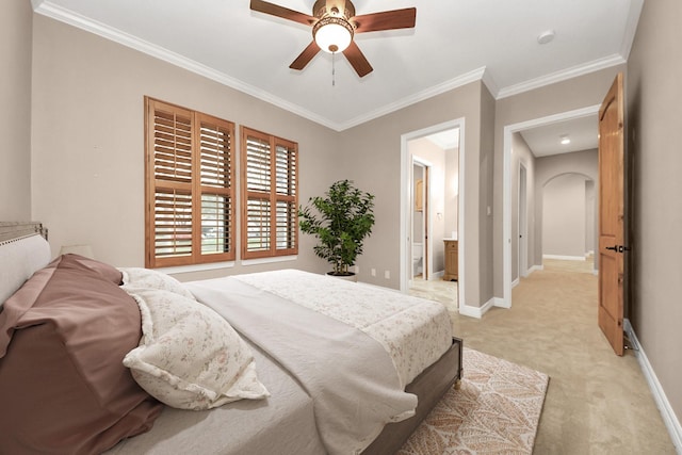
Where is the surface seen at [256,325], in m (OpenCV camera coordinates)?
(-0.40, 0.46, 1.29)

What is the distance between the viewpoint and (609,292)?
101 inches

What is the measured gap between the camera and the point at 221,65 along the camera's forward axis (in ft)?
10.2

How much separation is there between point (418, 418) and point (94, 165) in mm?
3230

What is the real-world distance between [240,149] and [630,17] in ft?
13.2

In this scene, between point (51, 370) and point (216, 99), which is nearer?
point (51, 370)

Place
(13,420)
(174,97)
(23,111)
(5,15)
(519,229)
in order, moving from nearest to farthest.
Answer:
(13,420), (5,15), (23,111), (174,97), (519,229)

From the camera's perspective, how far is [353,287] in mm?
2055

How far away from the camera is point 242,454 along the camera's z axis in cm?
68

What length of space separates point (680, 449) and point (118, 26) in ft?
15.9

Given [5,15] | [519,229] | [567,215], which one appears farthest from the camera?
[567,215]

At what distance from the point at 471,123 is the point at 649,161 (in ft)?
5.32

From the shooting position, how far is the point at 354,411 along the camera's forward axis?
0.96 metres

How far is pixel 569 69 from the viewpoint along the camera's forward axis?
10.2 feet

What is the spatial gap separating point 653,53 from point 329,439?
315cm

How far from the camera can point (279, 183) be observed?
13.1 feet

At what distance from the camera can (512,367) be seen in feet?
6.88

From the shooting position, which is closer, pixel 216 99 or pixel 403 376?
pixel 403 376

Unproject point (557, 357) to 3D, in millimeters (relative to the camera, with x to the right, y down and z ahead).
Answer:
(1807, 1083, 2279)

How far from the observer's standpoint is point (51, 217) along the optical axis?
7.46 feet

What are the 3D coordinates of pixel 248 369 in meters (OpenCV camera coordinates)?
(-0.31, 0.47, 0.91)

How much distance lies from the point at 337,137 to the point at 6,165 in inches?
157

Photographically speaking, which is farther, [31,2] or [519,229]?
[519,229]
